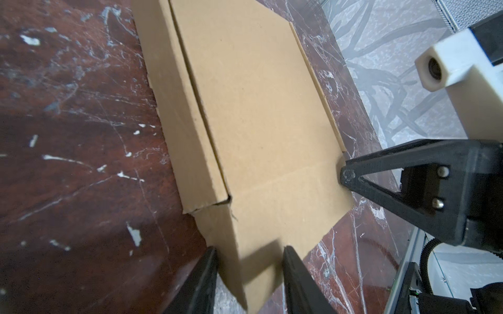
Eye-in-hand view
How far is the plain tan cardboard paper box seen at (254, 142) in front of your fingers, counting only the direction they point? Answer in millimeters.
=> About 36 millimeters
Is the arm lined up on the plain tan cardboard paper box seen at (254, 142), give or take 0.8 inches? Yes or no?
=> No
